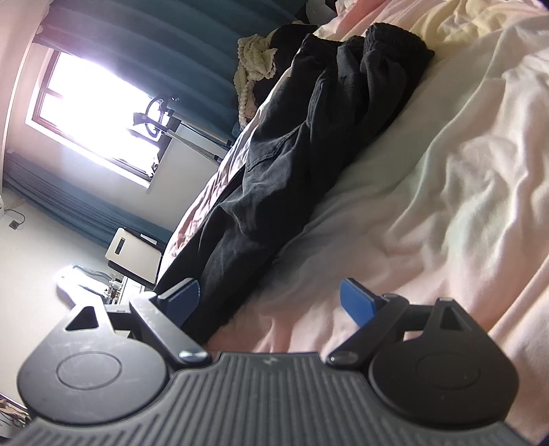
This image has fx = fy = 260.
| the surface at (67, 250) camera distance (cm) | 166.2 |
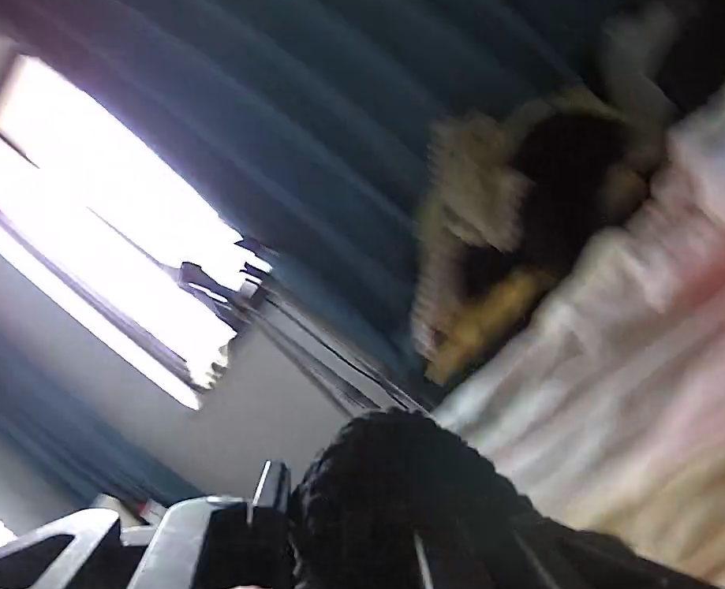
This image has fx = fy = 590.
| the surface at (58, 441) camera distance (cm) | 205.3 |
